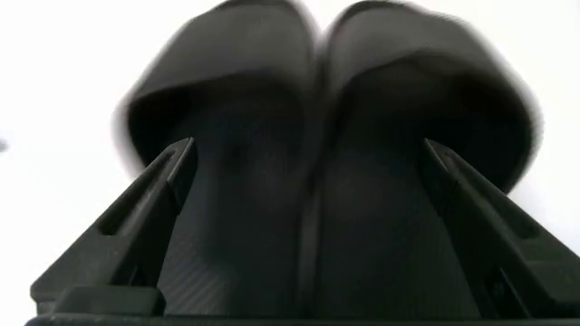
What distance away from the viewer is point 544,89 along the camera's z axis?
8.67 inches

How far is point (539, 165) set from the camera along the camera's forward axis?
0.626 feet

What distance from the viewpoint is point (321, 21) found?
10.19 inches

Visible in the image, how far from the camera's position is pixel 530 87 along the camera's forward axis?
0.725 feet

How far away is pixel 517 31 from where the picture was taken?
9.74 inches

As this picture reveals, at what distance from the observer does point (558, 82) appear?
223 millimetres

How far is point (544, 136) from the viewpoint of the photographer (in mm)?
201

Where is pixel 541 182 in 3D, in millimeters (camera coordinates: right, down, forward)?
(159, 13, 185)

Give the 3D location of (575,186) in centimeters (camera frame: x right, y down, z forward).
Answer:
(17.9, 1.5, 18.4)

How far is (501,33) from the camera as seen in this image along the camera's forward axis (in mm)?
248

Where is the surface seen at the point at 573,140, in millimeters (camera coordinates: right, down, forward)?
(192, -15, 199)

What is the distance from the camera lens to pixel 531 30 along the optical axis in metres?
0.25
